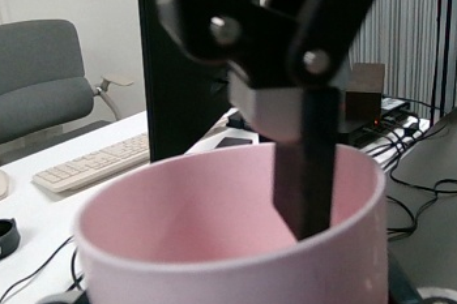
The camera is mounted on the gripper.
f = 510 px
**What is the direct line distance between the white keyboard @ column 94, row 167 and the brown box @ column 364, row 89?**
Somewhere around 61.3 centimetres.

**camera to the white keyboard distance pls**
106.9 centimetres from the camera.

